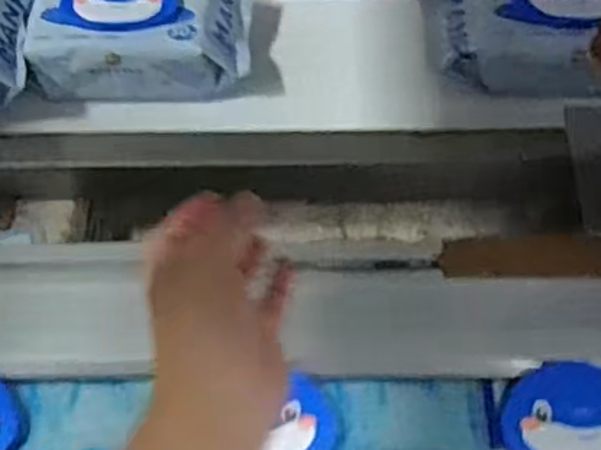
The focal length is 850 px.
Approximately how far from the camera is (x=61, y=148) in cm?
73.8

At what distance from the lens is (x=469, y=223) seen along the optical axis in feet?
2.572

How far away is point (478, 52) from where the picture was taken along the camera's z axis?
2.263 ft

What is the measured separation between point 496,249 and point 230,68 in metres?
0.259

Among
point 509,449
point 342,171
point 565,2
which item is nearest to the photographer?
point 509,449

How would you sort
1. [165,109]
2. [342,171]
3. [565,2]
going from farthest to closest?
[342,171], [165,109], [565,2]

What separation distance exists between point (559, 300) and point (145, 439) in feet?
1.121

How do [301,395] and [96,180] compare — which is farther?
[96,180]

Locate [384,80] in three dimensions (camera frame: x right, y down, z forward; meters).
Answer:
(0.072, -0.125, 0.728)

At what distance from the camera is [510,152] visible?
30.08 inches

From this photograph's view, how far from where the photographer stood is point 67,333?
56.8cm

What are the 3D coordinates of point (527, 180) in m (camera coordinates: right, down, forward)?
(0.204, -0.040, 0.767)

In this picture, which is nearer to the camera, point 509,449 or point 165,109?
point 509,449

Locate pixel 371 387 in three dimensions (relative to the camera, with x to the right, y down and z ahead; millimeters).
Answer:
(45, 103, 542)

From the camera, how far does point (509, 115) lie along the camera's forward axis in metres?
0.696

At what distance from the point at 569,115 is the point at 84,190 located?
0.414 metres

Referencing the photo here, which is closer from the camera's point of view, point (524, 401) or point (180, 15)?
point (524, 401)

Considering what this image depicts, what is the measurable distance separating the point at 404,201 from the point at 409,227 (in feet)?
0.150

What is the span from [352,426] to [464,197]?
1.115ft

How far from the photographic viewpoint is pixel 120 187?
77.2 centimetres

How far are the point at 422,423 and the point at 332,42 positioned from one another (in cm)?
36.0

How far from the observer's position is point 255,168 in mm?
813

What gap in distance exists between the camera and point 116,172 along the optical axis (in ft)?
2.510
